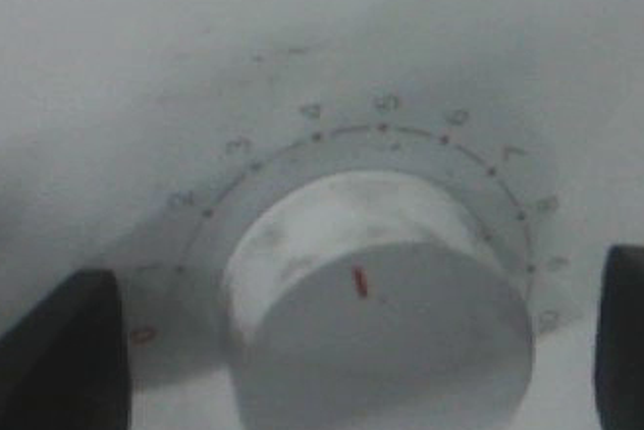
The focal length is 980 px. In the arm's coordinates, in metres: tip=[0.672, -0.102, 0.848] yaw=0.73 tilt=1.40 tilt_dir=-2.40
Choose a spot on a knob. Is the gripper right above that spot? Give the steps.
Knob: at (375, 328)
Going straight down, the gripper lands at: (336, 329)
Gap right in the image ~ 0.020 m
Gap up in the image ~ 0.015 m
Image right, in the arm's axes = (cos(yaw), sin(yaw)) = (cos(0.73), sin(0.73)) = (0.745, 0.667)
Image up, in the arm's axes = (-sin(yaw), cos(yaw)) = (-0.667, 0.745)
Move = gap right * image right + gap up * image up = 0.020 * (0.745, 0.667) + 0.015 * (-0.667, 0.745) = (0.005, 0.025) m
New position = tip + move = (0.672, -0.102) + (0.005, 0.025) = (0.677, -0.077) m
Length of the move = sqrt(0.005**2 + 0.025**2) = 0.025 m
Lined up (within 0.02 m)? 0.025 >= 0.02, so no
